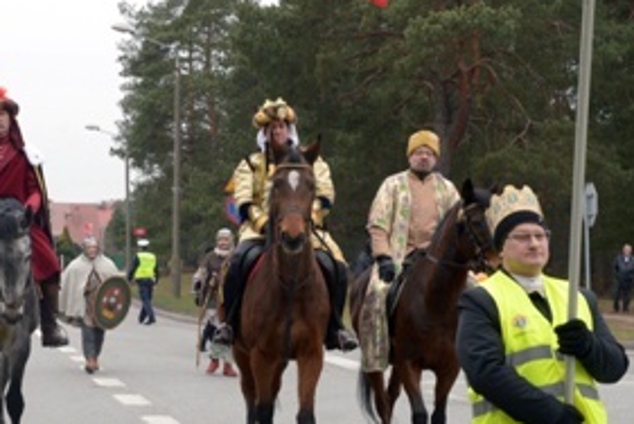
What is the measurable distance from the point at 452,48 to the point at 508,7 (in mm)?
2144

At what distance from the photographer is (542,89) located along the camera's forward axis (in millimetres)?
49541

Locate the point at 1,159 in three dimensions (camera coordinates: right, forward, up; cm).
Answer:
(-242, 1213, 41)

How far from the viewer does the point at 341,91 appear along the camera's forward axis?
5235 cm

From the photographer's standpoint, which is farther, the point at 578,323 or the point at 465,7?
the point at 465,7

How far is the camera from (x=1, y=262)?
11542 mm

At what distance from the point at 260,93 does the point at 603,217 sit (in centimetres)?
1318

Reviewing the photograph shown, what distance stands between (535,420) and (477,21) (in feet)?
129

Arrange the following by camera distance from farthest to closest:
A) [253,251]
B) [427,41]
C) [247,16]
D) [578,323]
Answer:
[247,16] → [427,41] → [253,251] → [578,323]

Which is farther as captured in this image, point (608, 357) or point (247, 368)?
point (247, 368)

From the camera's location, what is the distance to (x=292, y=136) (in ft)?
39.2

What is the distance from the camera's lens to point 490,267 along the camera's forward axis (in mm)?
10599

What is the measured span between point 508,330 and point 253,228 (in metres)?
6.59

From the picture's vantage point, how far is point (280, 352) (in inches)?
442

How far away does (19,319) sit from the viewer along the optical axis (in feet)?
38.2

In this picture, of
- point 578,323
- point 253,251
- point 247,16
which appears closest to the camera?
point 578,323

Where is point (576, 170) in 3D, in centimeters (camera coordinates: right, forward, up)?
(93, 581, 15)

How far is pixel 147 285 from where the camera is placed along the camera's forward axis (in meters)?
39.1

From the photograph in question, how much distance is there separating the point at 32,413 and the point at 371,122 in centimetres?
3788

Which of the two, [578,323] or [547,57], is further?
[547,57]

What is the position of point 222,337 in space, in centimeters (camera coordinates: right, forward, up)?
(-75, 1265, -100)

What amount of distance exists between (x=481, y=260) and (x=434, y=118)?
4124 centimetres

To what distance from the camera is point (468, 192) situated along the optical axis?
10.3 meters
